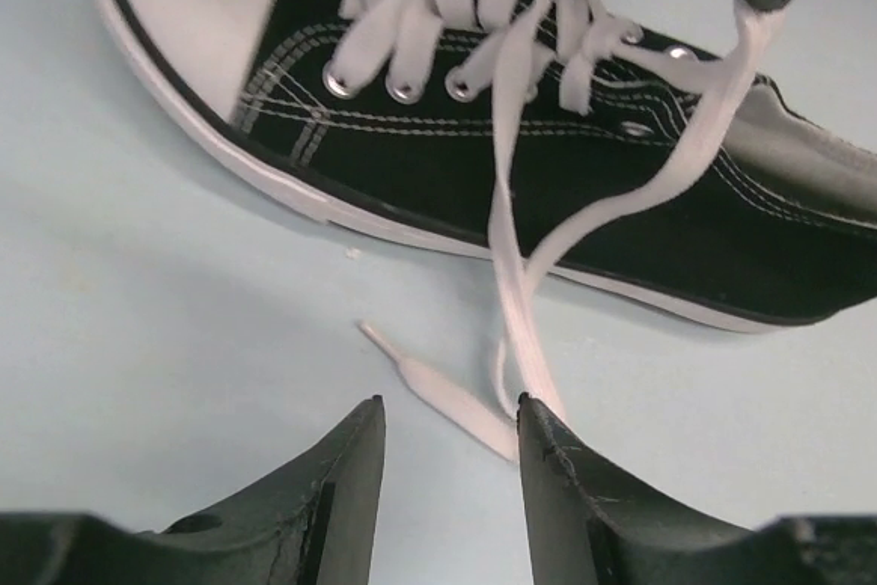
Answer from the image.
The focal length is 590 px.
Input: how far left or right do the fingers have to go to be in line with the sneaker at (339, 92)
I need it in cm. Round it.
Output: Left 3 centimeters.
Input: What distance along the pointing axis separates the jaws from the sneaker at (339, 92), in cm? Round it.
Output: 7 centimeters.
